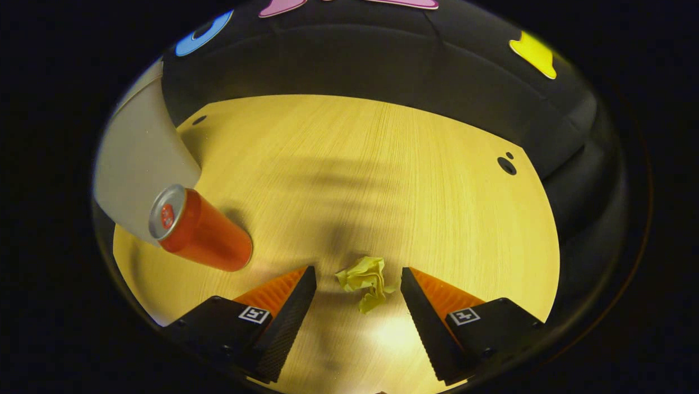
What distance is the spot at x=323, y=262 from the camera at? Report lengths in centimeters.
19 centimeters.
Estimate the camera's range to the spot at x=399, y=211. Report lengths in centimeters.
23 centimeters.
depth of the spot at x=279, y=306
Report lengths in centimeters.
8 centimeters.
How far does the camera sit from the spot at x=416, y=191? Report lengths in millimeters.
251 millimeters.
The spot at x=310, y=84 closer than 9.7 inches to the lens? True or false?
False.
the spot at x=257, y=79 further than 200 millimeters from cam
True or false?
True.
